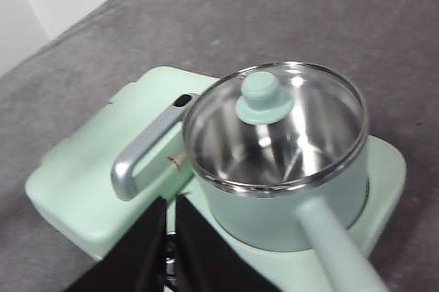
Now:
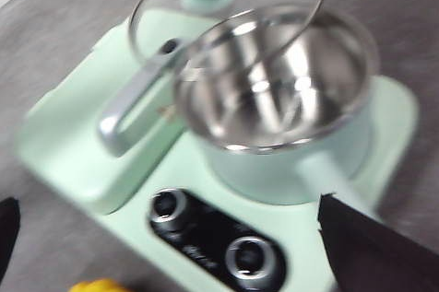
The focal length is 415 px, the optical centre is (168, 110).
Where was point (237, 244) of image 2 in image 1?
hidden
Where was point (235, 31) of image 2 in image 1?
[241, 89]
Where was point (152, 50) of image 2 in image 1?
[166, 104]
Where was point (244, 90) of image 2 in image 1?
[249, 144]
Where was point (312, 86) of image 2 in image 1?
[310, 143]
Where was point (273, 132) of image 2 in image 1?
[275, 182]
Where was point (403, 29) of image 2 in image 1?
[396, 97]
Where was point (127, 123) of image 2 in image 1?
[140, 168]
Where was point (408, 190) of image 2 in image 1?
[402, 246]
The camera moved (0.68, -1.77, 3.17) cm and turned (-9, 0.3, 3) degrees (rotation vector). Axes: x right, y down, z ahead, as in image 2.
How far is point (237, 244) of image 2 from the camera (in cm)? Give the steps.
Same point in image 1: hidden, so can't triangulate
Depth by eye ≈ 32.0 cm
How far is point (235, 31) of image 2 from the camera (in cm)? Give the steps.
Same point in image 1: (241, 89)
Lens distortion: small
Without the rotation = (241, 89) rotated by (9, -0.3, -3) degrees = (237, 19)
Shift in y = 19 − 31 = -12 px
Pixels from centre = 19 − 110 = -91 px
Depth = (focal length × move down − pixels from centre × move ahead) / shift = (415 × (-1.77) − (-91) × 3.17) / (-12) = (-734.55 − (-288.47)) / (-12) = -446.08 / (-12) = 37.2 cm
